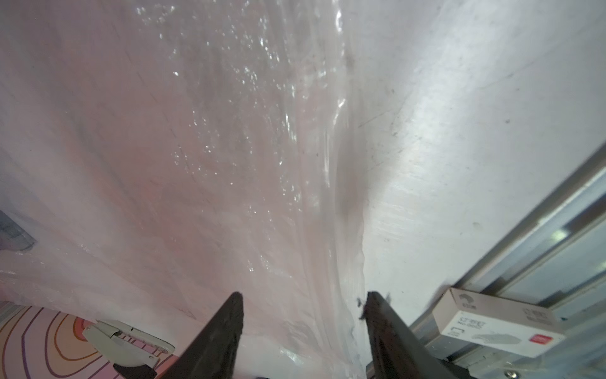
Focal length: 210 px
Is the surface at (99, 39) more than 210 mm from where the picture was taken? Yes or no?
No

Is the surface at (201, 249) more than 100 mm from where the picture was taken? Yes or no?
Yes

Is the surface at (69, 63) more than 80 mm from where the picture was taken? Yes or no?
Yes

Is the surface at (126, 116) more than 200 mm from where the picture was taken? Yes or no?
No

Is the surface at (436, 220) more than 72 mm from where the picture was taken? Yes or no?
Yes

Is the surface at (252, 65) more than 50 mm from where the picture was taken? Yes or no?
Yes

